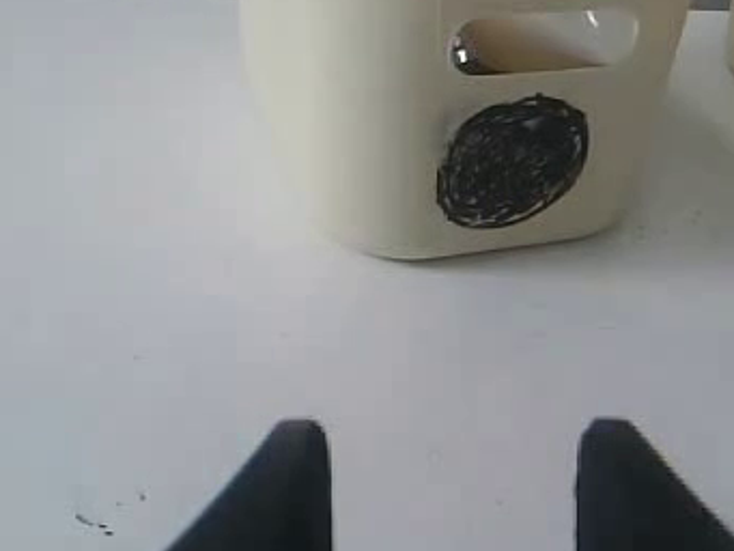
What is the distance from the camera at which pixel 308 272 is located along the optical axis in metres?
0.446

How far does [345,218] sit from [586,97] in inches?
4.40

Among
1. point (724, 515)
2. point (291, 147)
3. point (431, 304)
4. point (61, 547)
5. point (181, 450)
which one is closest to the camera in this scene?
point (724, 515)

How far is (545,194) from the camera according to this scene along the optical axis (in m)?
0.440

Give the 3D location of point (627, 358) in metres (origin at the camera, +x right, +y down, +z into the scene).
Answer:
(0.102, 0.032, 0.410)

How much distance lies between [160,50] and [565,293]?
0.308 meters

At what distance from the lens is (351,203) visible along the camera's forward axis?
0.438m

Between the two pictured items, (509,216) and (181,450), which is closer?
(181,450)

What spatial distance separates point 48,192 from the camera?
0.485 metres

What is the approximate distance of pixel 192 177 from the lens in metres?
0.505

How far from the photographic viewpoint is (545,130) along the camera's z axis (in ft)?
1.369

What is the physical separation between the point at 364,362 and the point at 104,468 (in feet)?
0.329

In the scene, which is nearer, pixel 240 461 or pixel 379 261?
pixel 240 461

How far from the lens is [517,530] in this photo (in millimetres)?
336

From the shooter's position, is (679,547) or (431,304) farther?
(431,304)

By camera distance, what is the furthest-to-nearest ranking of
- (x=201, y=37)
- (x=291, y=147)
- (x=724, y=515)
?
(x=201, y=37) > (x=291, y=147) > (x=724, y=515)

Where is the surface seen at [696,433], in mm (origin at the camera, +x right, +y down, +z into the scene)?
(117, 56, 375)

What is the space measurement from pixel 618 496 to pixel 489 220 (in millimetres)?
330

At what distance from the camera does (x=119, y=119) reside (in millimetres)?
548

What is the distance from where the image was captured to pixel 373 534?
1.093ft

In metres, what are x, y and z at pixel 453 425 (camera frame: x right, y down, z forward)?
(0.030, 0.052, 0.374)

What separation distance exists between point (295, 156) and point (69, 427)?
0.158 meters

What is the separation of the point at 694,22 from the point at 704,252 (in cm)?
30.6
